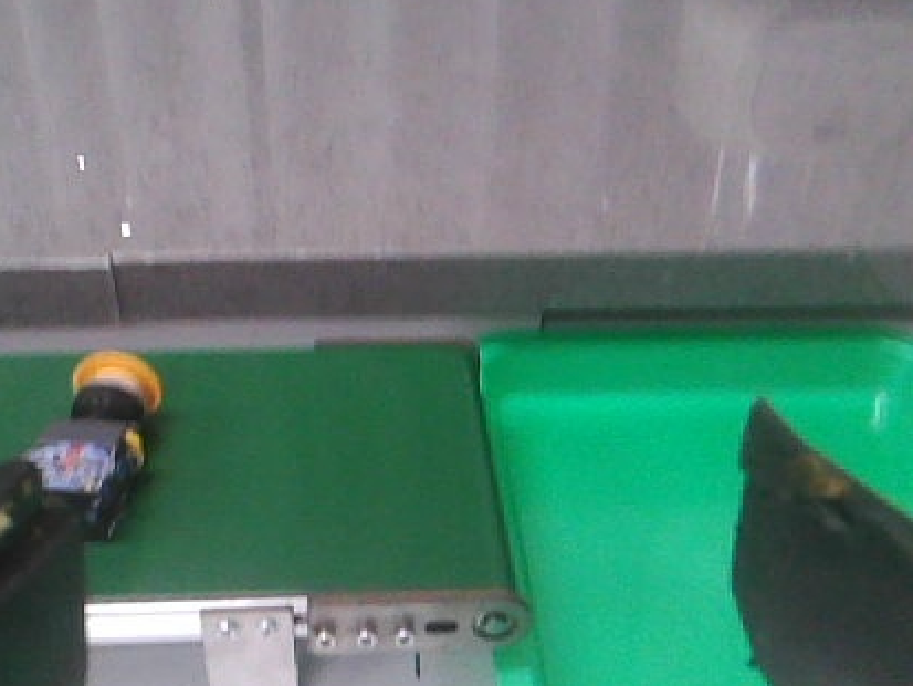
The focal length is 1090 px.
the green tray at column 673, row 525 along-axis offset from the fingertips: 34.9 centimetres.
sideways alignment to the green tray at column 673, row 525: 13.7 centimetres to the right.
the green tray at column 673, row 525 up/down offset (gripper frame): 24.8 centimetres down.
